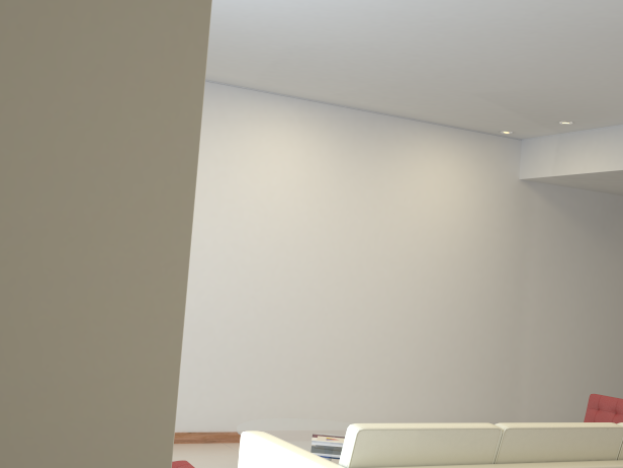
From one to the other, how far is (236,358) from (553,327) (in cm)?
378

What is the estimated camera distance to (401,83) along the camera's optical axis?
745cm

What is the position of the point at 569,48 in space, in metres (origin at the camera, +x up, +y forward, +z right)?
(1.24, 6.00, 1.73)

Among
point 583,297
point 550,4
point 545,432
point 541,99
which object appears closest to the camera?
point 545,432

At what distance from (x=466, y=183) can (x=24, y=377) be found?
8036 millimetres

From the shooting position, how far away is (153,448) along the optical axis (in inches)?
65.7

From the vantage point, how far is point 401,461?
152 inches

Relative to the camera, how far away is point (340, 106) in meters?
8.57

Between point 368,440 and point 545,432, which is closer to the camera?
point 368,440

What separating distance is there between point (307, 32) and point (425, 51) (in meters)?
0.87

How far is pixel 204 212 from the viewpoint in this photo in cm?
792

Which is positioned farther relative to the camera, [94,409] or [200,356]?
[200,356]

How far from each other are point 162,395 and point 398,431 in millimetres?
2287

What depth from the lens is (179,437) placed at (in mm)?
7782

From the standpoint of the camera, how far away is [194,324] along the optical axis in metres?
7.87

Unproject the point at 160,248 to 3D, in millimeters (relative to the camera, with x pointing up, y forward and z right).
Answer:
(-27, 1677, -283)

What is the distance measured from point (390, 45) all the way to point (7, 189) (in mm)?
5016

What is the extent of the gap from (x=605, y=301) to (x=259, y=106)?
473 cm

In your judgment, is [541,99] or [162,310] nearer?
[162,310]

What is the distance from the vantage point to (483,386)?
30.7 ft

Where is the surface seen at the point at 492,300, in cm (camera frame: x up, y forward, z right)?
(-70, 942, 190)

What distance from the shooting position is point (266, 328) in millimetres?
8194

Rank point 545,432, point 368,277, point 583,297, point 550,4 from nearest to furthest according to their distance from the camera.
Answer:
point 545,432 → point 550,4 → point 368,277 → point 583,297
